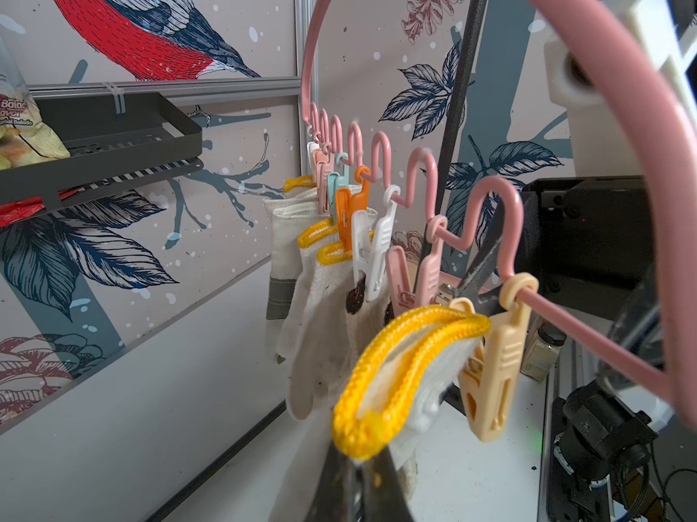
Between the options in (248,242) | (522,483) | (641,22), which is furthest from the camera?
(248,242)

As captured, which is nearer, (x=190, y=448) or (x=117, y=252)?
(x=190, y=448)

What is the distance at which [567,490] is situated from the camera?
416 mm

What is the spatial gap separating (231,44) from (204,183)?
0.280m

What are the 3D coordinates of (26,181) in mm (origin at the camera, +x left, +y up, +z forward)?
(333, 77, 306)

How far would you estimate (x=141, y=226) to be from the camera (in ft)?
1.940

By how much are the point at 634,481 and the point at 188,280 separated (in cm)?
85.1

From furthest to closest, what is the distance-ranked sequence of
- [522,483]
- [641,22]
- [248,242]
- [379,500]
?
[248,242]
[522,483]
[641,22]
[379,500]

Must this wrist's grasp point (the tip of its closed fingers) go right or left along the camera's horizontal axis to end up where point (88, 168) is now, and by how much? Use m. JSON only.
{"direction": "left", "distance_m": 0.305}

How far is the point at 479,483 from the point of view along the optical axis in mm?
430

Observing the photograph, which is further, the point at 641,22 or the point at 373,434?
the point at 641,22

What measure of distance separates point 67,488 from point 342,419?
0.557 metres

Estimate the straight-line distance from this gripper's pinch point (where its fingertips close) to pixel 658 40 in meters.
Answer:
0.165

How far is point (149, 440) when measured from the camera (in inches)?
17.89

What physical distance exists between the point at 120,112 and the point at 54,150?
0.417 ft

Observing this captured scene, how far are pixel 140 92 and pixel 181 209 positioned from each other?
24.4 centimetres

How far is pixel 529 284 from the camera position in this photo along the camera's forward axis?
0.333 ft

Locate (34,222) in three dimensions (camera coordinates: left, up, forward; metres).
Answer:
(0.484, 0.055, 0.458)

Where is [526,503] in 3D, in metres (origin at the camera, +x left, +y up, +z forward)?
(-0.250, -0.319, 0.413)

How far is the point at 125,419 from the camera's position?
1.561ft

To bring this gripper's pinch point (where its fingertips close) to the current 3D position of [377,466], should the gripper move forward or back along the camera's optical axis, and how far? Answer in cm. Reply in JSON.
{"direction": "back", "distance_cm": 2.8}

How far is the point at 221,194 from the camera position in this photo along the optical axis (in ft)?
2.373

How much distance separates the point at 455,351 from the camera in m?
0.100

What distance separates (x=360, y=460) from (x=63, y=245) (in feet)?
2.116

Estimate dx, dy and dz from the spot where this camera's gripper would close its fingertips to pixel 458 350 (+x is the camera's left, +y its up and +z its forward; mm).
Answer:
(-36, 20, 5)

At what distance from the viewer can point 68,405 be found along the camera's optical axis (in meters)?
0.490

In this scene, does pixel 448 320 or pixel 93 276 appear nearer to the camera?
pixel 448 320
